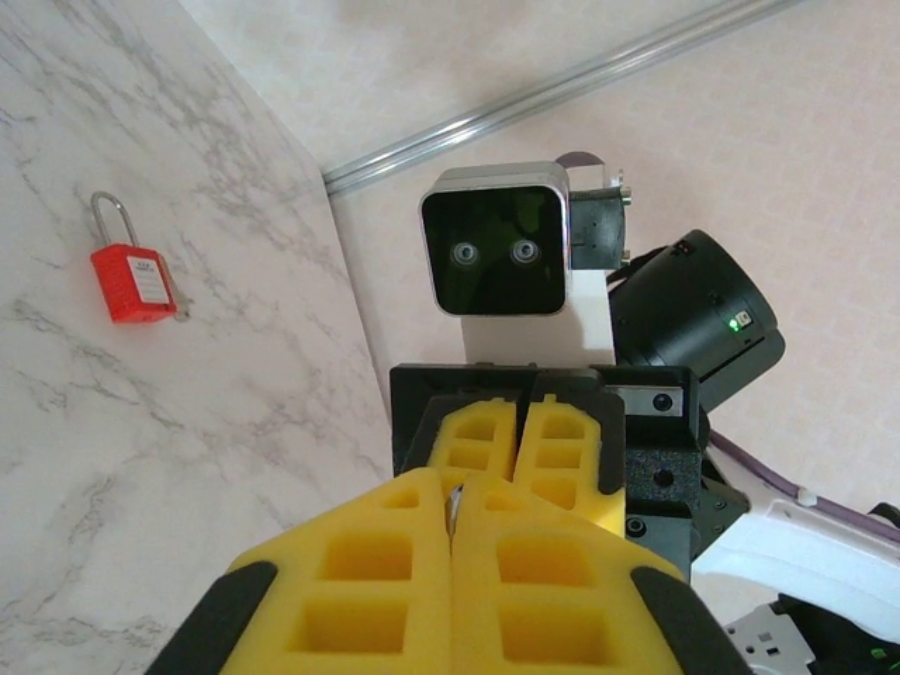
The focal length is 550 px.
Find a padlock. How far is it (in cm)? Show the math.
Location: (135, 288)
Endpoints: (95, 267), (148, 249)
Span in pixels = √((148 - 95)² + (267 - 249)²) = 56 px
Actual span ≈ 3.3 cm
Distance from the camera = focal length × actual span / span in pixels = 550 × 3.3 / 56 = 32.4 cm
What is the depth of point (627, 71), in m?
0.886
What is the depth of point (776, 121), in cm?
82.5
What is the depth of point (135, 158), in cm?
41.9
